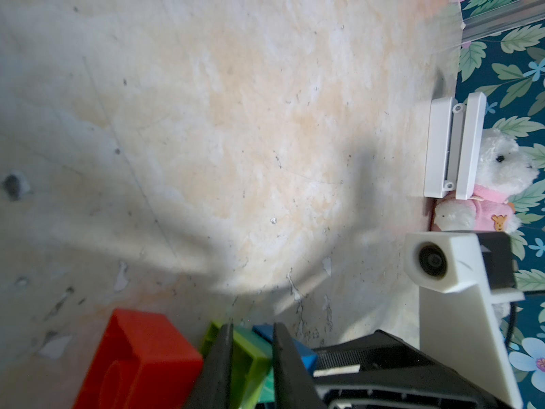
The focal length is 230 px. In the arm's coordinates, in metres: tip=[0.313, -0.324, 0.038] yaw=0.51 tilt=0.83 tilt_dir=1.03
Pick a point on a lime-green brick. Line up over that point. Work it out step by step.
Lime-green brick: pixel (245, 353)
Spot straight below the gripper: (255, 335)
Error right in the image ≈ -0.009 m
Error up in the image ≈ 0.000 m
Image right, in the arm's axes = (cos(yaw), sin(yaw)) = (cos(0.51), sin(0.51)) = (0.873, 0.488)
Image up, in the arm's axes = (-sin(yaw), cos(yaw)) = (-0.488, 0.873)
Move = error right × image right + error up × image up = -0.009 × (0.873, 0.488) + 0.000 × (-0.488, 0.873) = (-0.008, -0.004) m
New position = tip + move = (0.313, -0.324) + (-0.008, -0.004) = (0.305, -0.328) m
Distance to move = √((-0.008)² + (-0.004)²) = 0.009 m
Lined up already (within 0.02 m)? 0.009 < 0.02, so yes
